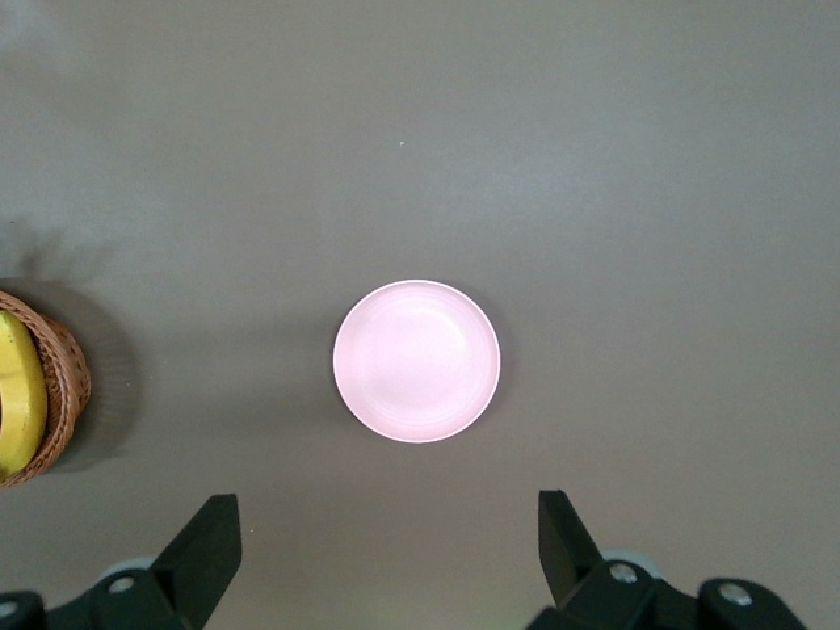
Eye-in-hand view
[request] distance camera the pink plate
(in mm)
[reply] around 617 mm
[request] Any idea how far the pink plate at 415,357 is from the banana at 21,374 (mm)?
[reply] around 458 mm
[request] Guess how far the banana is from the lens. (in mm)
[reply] around 583 mm
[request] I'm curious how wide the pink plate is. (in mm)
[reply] around 196 mm
